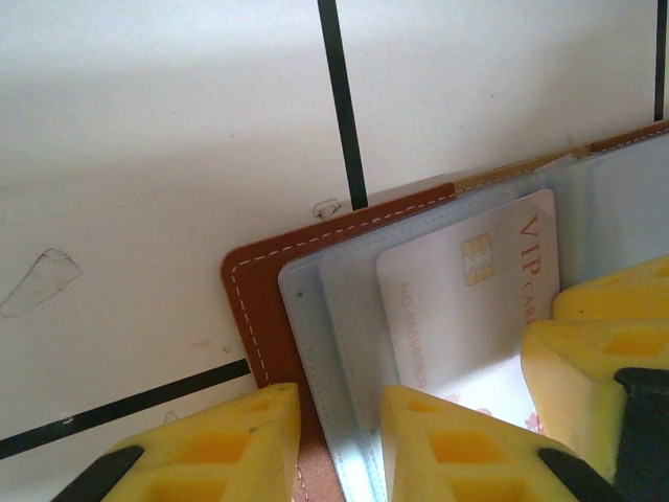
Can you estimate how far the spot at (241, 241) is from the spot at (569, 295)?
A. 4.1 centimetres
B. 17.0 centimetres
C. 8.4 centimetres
C
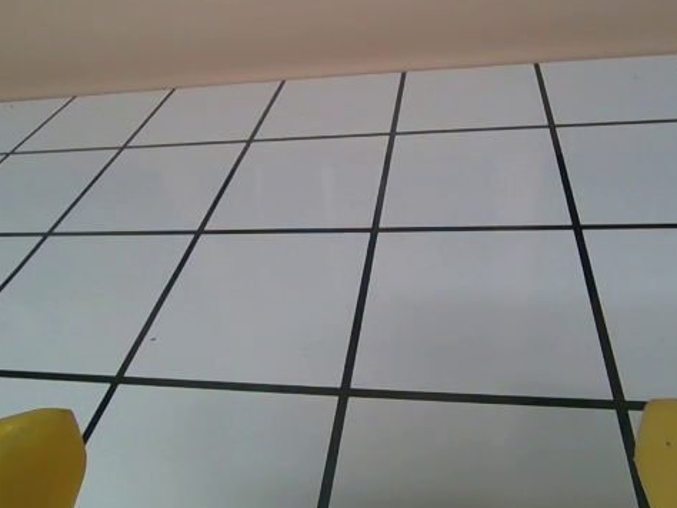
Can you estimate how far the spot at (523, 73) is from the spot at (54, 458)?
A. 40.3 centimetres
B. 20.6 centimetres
A
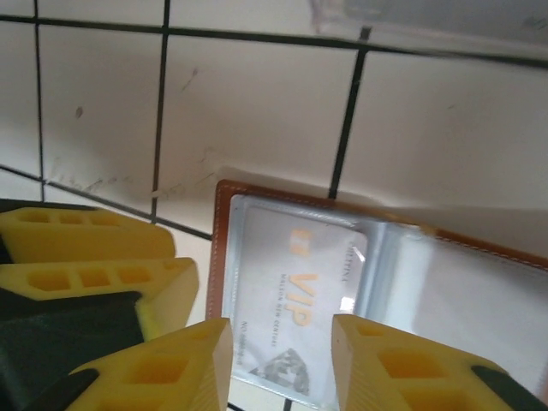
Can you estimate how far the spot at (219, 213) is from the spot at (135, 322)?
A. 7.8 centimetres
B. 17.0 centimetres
A
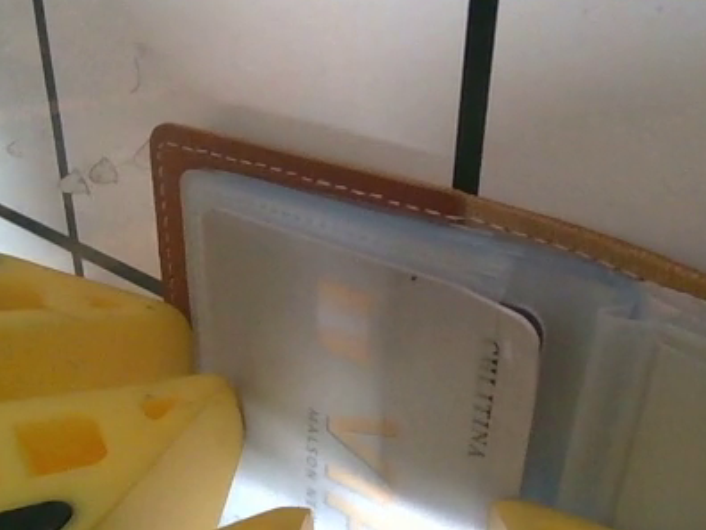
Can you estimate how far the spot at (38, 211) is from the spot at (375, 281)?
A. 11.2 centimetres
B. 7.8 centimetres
A
